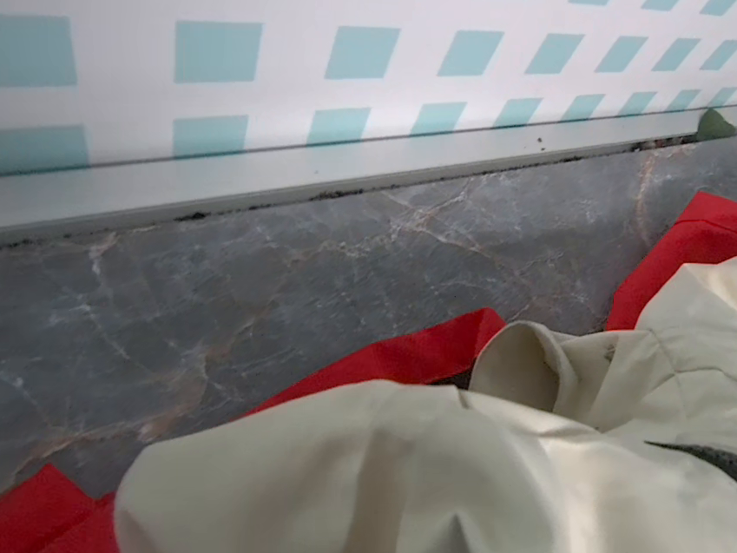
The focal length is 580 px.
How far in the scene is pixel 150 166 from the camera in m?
0.293

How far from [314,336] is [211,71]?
106 millimetres

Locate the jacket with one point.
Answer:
[696,510]

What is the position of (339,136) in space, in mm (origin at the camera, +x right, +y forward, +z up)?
(-11, 329, 69)

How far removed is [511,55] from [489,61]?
1.4cm

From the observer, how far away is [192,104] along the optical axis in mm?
275

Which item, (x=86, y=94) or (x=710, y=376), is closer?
(x=710, y=376)

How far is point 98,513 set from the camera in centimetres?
19.8

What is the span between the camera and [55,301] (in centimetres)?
23.9

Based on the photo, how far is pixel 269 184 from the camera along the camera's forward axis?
0.301 metres

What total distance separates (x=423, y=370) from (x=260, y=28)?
0.142m

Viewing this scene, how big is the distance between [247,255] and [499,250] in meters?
0.120

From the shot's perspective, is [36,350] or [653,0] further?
[653,0]

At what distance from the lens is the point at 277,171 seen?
0.307 m

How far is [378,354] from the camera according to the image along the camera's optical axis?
0.252 meters

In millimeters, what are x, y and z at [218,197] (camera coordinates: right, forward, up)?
(-61, 292, 33)

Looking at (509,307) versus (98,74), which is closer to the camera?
(98,74)

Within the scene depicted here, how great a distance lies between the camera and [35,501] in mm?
201
